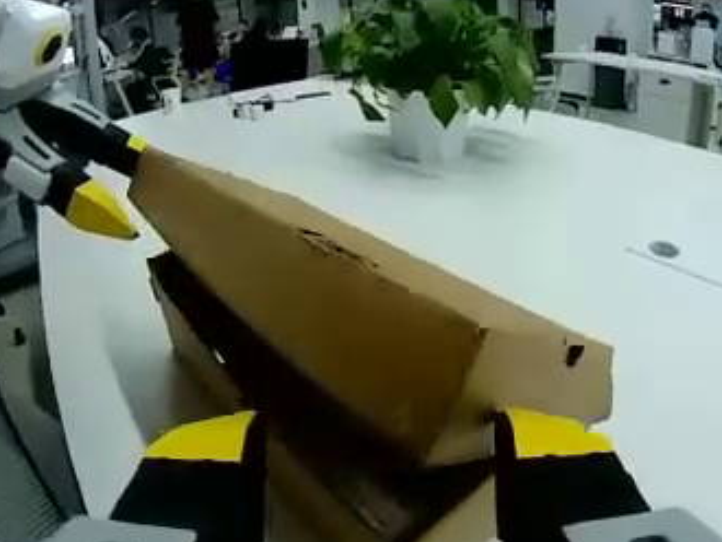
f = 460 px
(1) Is the point at <528, 101> nearer the camera than the point at <27, 256> is?
Solution: yes
(2) camera distance: the point at <88, 64> less than the point at <300, 508>?
Solution: no
(3) What distance separates the point at <668, 55> from the camera?
Solution: Depth: 390.8cm.
(4) Check which of the point at <587, 285> and the point at <33, 409> is farther from the camera.
Solution: That's the point at <587, 285>.
